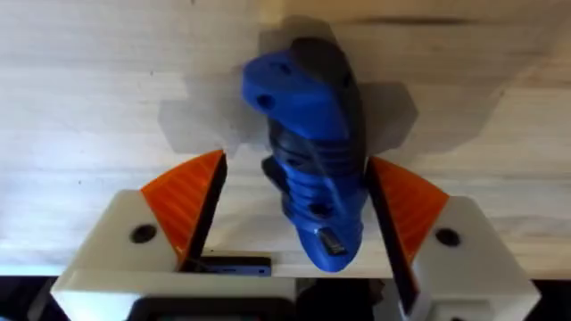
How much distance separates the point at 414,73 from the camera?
0.167 meters

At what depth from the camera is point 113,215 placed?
0.153m

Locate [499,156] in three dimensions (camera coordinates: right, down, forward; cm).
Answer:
(14.4, 0.0, 22.4)

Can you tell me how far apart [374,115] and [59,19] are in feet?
0.523

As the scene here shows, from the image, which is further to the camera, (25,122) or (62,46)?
(25,122)

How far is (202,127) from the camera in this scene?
0.193 m

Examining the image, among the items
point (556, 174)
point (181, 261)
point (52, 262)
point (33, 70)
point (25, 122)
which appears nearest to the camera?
point (181, 261)

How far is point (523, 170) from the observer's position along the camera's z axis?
0.239 meters

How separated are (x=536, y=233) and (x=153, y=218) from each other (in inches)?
14.05

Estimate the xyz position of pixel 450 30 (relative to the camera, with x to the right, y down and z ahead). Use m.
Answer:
(0.073, -0.057, 0.148)

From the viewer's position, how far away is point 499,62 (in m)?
0.163

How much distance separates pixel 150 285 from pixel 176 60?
10.1 cm

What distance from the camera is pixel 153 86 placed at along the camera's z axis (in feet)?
0.554

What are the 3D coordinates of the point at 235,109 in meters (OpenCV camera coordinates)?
(-0.030, -0.026, 0.182)

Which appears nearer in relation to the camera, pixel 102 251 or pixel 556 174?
pixel 102 251

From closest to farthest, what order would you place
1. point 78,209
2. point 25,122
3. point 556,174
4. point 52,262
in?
point 25,122
point 556,174
point 78,209
point 52,262

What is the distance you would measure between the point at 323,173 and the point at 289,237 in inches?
6.84

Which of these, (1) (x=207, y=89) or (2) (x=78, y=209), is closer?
(1) (x=207, y=89)

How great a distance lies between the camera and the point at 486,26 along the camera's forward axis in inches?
5.81

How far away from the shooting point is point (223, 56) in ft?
0.510

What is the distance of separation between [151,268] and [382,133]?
146 millimetres

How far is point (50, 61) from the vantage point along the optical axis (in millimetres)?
154
